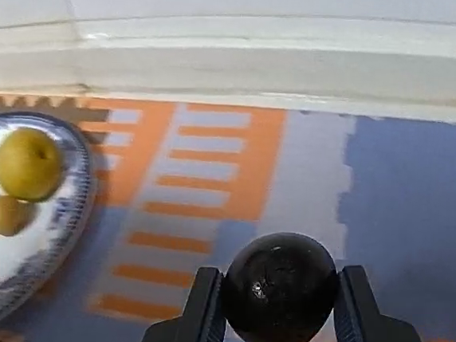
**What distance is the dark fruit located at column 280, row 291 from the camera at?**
It's 10.8 centimetres away.

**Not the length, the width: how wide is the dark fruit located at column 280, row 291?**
Close to 2.7 centimetres.

